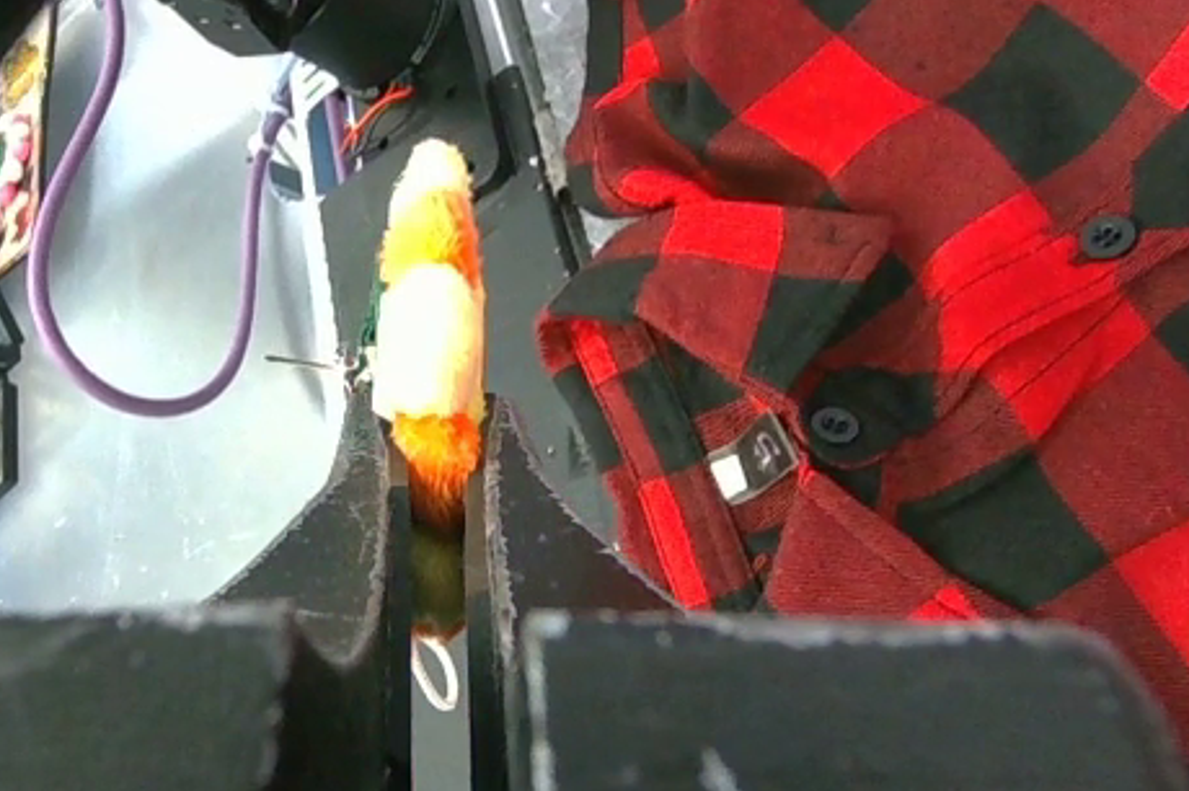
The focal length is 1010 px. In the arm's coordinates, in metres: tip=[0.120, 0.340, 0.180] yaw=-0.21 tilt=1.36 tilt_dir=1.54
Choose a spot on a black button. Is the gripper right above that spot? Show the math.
Black button: pixel (1107, 239)
Where the gripper would land: (822, 543)
Error right in the image: about 0.074 m
Error up in the image: about 0.065 m
Image right, in the arm's axes = (cos(yaw), sin(yaw)) = (cos(-0.21), sin(-0.21)) = (0.978, -0.208)
Image up, in the arm's axes = (-sin(yaw), cos(yaw)) = (0.208, 0.978)
Move = error right * image right + error up * image up = 0.074 * (0.978, -0.208) + 0.065 * (0.208, 0.978) = (0.086, 0.048) m
Goal = tip + move = (0.120, 0.340) + (0.086, 0.048) = (0.206, 0.388) m
Distance to move = sqrt(0.086^2 + 0.048^2) = 0.098 m
Lined up (within 0.02 m)? 0.098 >= 0.02, so no
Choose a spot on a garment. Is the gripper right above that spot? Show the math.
Garment: pixel (942, 91)
Where the gripper would land: (822, 543)
Error right in the image: about 0.047 m
Error up in the image: about 0.119 m
Image right, in the arm's axes = (cos(yaw), sin(yaw)) = (cos(-0.21), sin(-0.21)) = (0.978, -0.208)
Image up, in the arm's axes = (-sin(yaw), cos(yaw)) = (0.208, 0.978)
Move = error right * image right + error up * image up = 0.047 * (0.978, -0.208) + 0.119 * (0.208, 0.978) = (0.071, 0.107) m
Goal = tip + move = (0.120, 0.340) + (0.071, 0.107) = (0.191, 0.447) m
Distance to move = sqrt(0.071^2 + 0.107^2) = 0.128 m
Lined up (within 0.02 m)? 0.128 >= 0.02, so no
